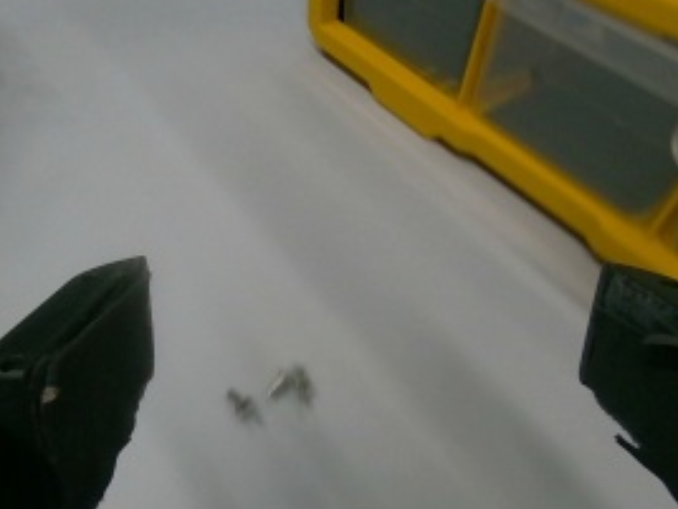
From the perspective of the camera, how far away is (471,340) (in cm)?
24.9

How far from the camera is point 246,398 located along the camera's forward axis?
0.223 m

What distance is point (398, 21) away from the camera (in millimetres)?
334

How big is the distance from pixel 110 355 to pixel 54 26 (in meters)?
0.407

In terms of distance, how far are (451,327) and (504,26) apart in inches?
5.87

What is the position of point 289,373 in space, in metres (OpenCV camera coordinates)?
(-0.021, 0.051, 0.232)

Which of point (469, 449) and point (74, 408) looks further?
point (469, 449)

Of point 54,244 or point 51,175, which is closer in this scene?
point 54,244

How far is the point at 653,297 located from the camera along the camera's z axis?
0.082 meters

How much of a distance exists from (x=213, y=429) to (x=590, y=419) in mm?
154

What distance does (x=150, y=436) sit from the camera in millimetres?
210

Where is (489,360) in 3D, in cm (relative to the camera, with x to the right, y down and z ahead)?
(6.6, 4.7, 24.3)

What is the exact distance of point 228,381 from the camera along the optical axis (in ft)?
0.747

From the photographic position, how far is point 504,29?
275 mm

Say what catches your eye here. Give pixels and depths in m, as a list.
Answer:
- screws [302, 383]: 0.229 m

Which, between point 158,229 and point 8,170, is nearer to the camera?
point 158,229

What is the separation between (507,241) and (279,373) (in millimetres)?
138

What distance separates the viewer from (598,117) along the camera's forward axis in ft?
0.850
